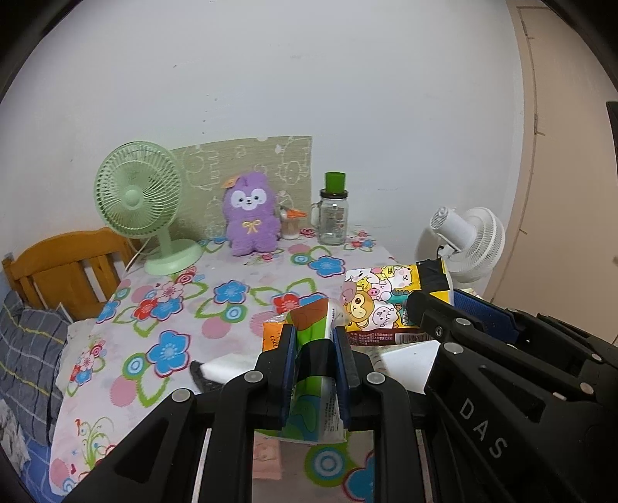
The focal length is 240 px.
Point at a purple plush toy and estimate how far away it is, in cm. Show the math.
Location: (254, 226)
Endpoints: (225, 217), (274, 210)
Size in pixels = sqrt((274 - 225)^2 + (217 - 210)^2) = 49 px
True size ≈ 12.5 cm
Depth = focal length * true size / size in pixels = 240 * 12.5 / 49 = 61.2 cm
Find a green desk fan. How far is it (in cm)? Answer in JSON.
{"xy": [138, 185], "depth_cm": 35.1}
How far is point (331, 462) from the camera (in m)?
0.194
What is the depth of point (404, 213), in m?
0.794
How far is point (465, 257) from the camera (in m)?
0.685
